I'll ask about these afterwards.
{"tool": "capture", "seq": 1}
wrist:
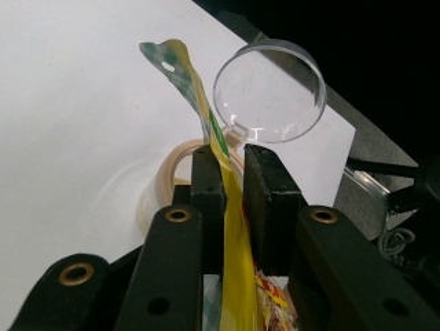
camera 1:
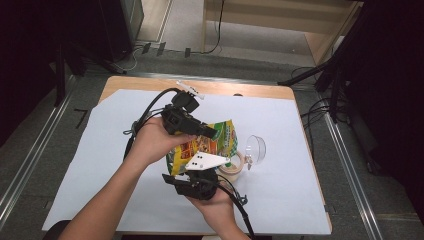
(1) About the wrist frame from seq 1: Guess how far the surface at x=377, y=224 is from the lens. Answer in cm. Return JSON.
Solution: {"estimate_cm": 141.0}
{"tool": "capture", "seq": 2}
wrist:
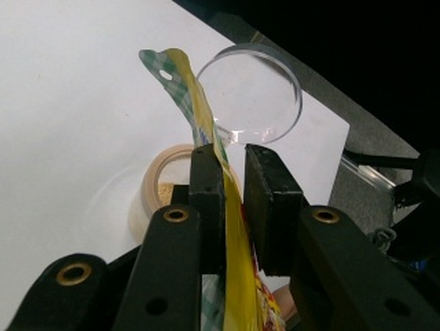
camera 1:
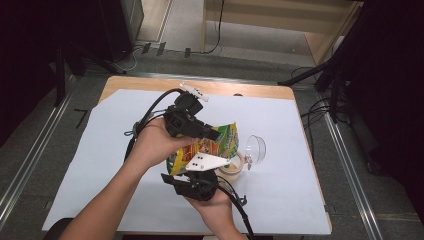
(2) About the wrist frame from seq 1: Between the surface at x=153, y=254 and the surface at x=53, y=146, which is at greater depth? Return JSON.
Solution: {"estimate": "surface at x=53, y=146"}
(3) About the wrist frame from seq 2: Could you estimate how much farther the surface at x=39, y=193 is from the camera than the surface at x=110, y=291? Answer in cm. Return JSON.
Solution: {"estimate_cm": 20.6}
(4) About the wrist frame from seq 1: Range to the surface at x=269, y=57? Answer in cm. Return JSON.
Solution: {"estimate_cm": 19.5}
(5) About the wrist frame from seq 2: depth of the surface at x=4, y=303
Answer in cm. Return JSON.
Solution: {"estimate_cm": 22.6}
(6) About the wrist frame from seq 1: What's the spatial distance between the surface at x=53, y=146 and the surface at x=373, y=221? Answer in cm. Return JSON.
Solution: {"estimate_cm": 144.7}
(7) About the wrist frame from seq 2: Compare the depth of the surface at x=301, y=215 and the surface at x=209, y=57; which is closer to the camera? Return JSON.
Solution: {"estimate": "surface at x=301, y=215"}
